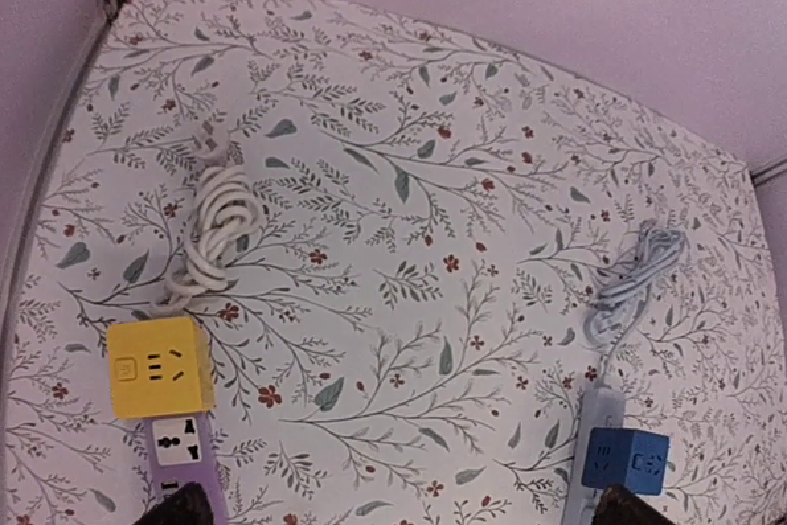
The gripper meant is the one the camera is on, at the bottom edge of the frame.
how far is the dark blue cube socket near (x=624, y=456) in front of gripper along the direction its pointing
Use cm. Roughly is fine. 19 centimeters
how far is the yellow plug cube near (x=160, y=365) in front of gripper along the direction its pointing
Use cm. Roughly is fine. 14 centimeters
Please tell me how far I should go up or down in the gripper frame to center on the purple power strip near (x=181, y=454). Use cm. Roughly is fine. Down: 14 centimeters
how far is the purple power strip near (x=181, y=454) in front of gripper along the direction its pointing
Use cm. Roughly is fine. 14 centimeters
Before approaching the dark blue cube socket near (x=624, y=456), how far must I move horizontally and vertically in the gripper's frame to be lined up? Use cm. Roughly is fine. Right: 20 centimeters and down: 20 centimeters
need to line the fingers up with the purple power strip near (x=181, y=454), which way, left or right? Left
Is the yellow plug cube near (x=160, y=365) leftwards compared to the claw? Yes
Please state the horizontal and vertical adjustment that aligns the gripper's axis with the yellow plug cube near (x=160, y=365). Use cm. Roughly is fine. Left: 15 centimeters and down: 6 centimeters
